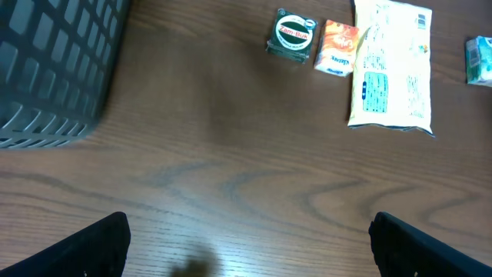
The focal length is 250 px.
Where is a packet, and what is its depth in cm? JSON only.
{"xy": [392, 68], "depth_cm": 36.3}
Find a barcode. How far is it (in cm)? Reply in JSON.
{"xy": [420, 20], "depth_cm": 37.7}
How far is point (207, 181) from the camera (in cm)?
34.5
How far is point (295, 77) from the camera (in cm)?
38.0
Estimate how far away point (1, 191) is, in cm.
31.4
